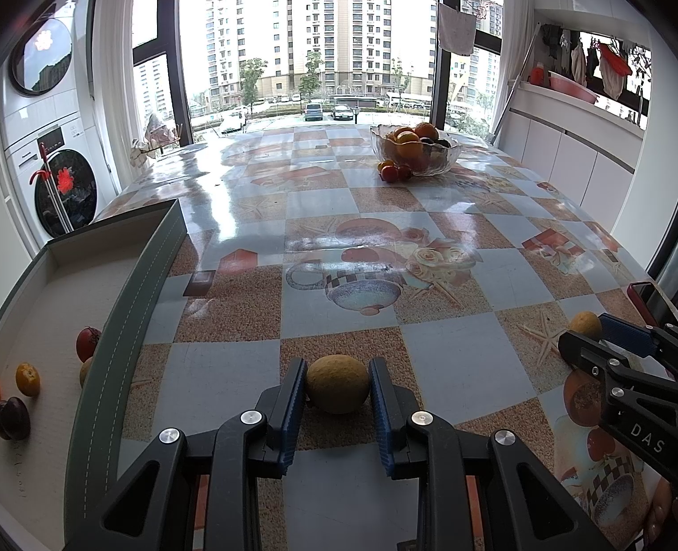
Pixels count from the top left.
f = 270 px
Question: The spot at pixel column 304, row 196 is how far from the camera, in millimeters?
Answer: 276 millimeters

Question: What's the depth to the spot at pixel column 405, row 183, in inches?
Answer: 12.2 inches

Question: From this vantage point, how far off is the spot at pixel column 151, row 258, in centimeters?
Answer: 15.7 centimeters

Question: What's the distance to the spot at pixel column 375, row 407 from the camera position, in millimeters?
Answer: 93 millimeters

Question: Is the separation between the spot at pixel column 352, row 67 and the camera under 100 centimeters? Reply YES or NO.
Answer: NO

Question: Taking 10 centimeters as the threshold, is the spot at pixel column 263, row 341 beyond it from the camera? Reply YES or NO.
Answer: YES

